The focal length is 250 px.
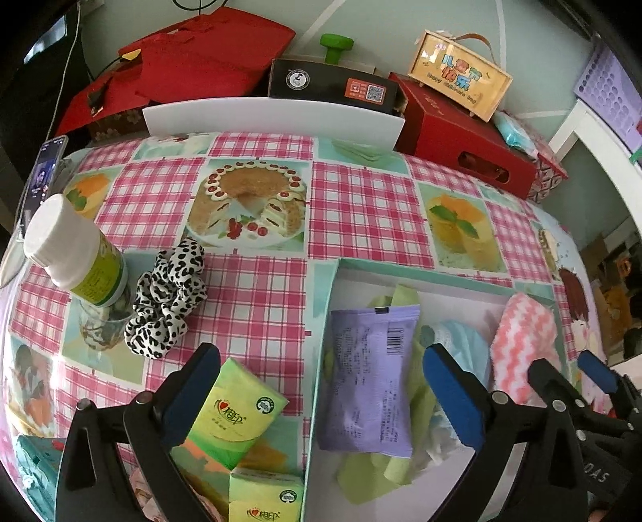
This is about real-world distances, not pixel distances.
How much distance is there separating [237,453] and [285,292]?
12.3 cm

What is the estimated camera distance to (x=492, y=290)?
7.62 inches

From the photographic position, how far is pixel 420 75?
0.356 metres

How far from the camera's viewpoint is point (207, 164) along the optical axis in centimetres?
23.2

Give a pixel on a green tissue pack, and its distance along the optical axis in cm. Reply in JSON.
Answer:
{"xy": [233, 414], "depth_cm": 12.5}

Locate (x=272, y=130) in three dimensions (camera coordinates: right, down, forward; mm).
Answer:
(-67, -206, 301)

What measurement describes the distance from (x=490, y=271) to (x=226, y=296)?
27.1 cm

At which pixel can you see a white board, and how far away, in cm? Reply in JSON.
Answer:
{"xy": [273, 117], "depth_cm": 28.4}

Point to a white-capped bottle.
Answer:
(76,257)

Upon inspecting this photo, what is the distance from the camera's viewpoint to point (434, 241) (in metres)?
0.234

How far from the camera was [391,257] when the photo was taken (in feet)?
0.715

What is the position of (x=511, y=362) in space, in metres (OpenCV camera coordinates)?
(0.149, 0.067, 0.140)

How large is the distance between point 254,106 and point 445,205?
28.0 centimetres

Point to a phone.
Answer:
[44,177]

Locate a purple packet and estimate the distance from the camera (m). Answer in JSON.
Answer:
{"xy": [369, 378], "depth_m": 0.146}

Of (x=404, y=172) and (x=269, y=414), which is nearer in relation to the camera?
(x=269, y=414)

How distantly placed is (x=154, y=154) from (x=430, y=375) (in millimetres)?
350

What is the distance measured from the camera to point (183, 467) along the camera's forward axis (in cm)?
11.8

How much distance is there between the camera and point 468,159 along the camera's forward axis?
0.355 meters

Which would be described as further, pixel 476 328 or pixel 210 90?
pixel 210 90

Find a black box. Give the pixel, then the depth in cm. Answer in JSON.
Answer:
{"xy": [333, 84], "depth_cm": 25.5}

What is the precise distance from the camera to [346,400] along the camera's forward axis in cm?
14.4

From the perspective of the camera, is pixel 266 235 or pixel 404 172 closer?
pixel 266 235
